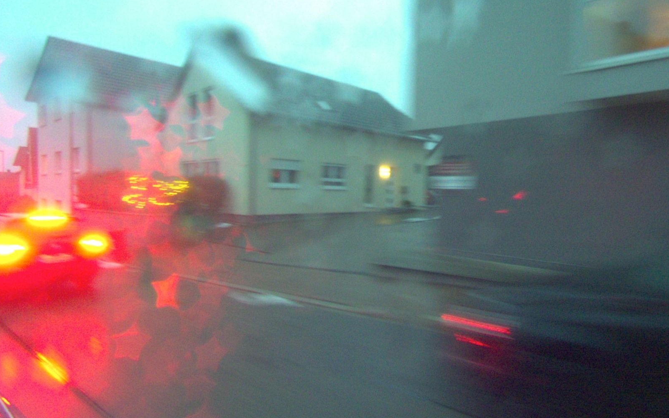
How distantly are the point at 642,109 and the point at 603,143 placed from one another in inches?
24.2

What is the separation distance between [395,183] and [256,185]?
29.4ft

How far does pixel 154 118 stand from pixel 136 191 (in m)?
8.68

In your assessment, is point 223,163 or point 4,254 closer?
point 4,254

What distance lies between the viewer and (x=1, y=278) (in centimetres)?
661

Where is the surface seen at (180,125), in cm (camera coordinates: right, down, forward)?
(-732, -385, 1982)

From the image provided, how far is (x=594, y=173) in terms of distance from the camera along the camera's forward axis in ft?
20.1

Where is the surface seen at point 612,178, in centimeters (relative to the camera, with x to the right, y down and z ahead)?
(399, -42, 594)

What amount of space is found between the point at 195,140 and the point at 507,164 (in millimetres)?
15156

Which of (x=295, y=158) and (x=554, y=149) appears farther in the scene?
(x=295, y=158)

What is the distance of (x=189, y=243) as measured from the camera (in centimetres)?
1411

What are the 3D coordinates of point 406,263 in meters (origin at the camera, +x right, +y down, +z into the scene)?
(1.33, 0.98, 7.68)

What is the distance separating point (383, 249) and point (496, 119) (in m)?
3.85

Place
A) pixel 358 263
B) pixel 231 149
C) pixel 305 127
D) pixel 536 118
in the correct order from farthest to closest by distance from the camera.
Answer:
1. pixel 305 127
2. pixel 231 149
3. pixel 358 263
4. pixel 536 118

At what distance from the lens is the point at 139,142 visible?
2138cm

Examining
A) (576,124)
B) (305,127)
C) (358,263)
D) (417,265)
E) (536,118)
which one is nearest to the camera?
(576,124)

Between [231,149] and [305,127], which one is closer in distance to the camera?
[231,149]

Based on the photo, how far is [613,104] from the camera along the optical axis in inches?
229

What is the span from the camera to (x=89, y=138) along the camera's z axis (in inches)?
776

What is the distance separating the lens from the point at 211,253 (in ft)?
40.0

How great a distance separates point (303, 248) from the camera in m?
11.5

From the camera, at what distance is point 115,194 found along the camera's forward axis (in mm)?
15399

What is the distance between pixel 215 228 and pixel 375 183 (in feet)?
28.8
